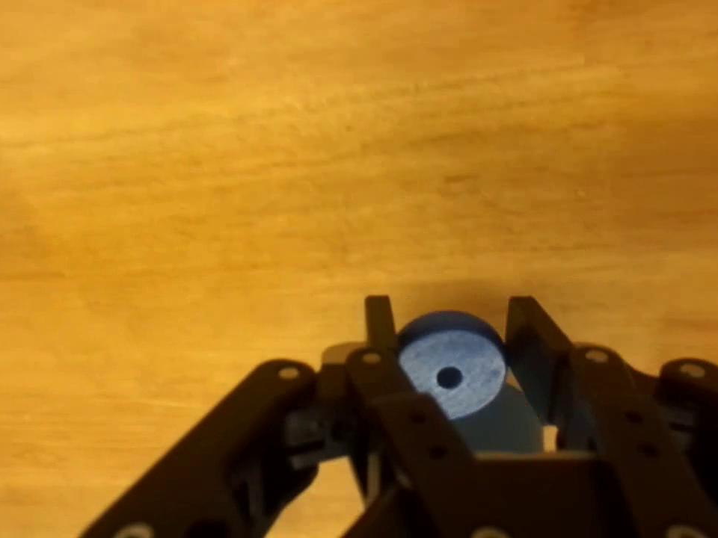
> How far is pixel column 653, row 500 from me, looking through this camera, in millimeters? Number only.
75
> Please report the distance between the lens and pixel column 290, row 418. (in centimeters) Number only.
10.7
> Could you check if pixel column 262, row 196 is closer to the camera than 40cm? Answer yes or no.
Yes.
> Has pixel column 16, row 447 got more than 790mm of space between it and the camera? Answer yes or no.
No.
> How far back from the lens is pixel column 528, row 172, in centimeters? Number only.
21.6
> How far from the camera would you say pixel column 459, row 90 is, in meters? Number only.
0.204
